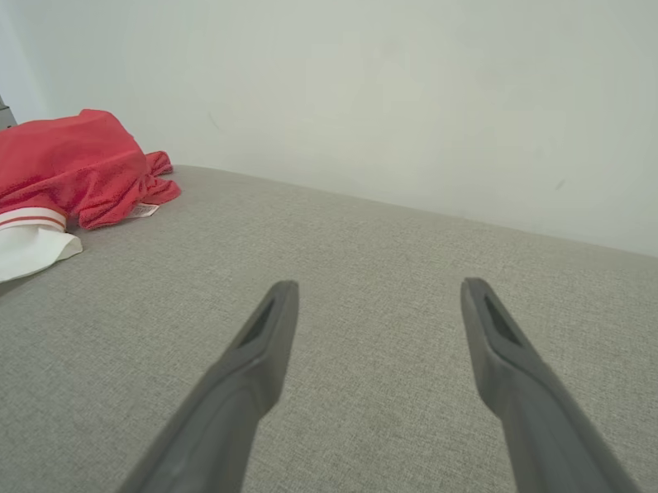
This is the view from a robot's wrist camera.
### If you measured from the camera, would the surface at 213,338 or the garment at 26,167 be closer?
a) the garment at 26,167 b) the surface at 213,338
b)

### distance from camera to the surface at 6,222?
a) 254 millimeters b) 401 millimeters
b)

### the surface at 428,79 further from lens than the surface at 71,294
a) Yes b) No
a)

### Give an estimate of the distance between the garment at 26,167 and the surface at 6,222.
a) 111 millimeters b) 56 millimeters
b)

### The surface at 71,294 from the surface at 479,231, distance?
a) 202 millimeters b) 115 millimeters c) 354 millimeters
c)

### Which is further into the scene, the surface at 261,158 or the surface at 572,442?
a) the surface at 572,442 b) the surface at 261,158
b)

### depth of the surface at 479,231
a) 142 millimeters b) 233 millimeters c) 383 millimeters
c)

